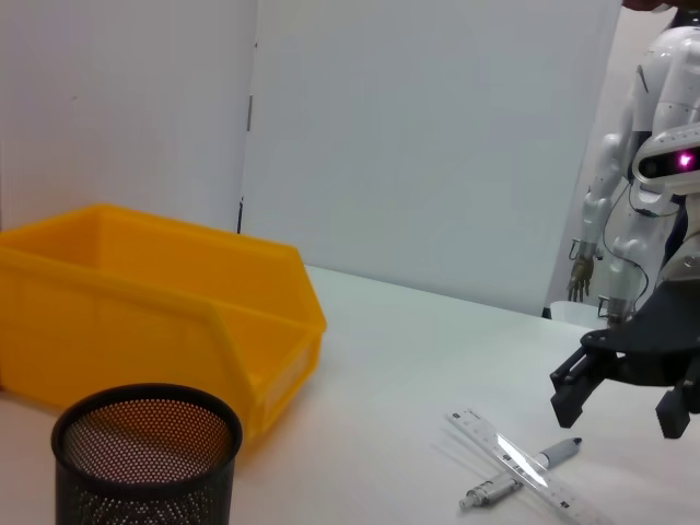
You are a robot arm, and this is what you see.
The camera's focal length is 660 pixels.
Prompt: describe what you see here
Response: A white table holds an orange-yellow plastic bin, a black mesh cup, and a clear ruler lying across a pen, with a dark gripper at the right and white robot arms in the background.

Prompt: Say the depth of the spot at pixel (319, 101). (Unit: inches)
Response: 31.9 inches

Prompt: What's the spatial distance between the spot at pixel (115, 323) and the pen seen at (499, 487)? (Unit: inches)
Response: 11.1 inches

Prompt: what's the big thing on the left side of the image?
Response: a yellow-orange plastic bin

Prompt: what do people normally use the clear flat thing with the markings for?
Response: It's used for measuring lengths and drawing straight lines.

